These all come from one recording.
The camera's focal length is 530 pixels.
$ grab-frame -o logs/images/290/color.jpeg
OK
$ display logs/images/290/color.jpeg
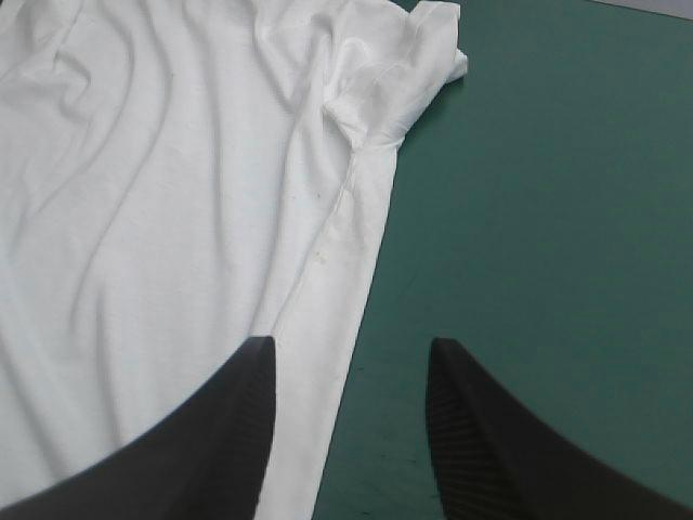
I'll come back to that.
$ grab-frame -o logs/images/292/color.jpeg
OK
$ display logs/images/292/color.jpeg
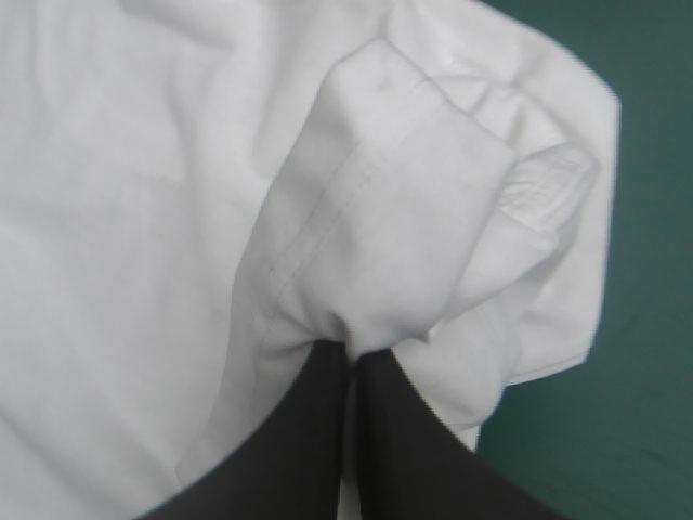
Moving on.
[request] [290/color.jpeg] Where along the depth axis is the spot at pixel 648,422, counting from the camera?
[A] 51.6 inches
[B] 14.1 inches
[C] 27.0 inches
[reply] B
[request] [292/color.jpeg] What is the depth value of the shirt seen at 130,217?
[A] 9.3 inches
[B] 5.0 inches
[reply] A
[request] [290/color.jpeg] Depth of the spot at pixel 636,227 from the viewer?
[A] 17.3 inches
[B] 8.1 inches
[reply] A
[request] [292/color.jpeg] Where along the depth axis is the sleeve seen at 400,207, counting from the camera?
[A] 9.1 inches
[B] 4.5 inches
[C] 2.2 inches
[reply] B
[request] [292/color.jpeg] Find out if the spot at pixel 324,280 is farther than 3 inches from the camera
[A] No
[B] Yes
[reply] B
